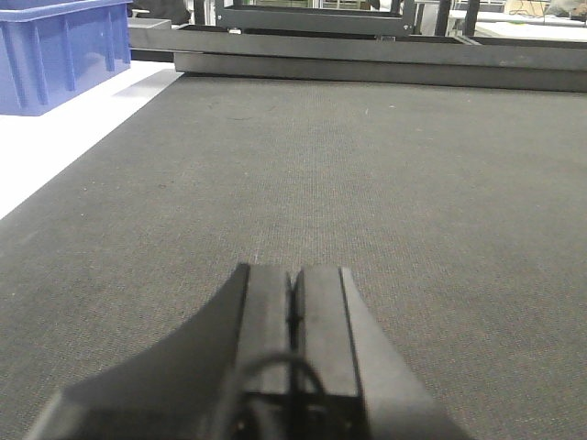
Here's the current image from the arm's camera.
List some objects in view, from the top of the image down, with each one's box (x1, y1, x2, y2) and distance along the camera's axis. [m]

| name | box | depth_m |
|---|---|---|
| blue plastic bin | [0, 0, 130, 116] | 0.791 |
| black metal frame | [130, 27, 587, 92] | 0.929 |

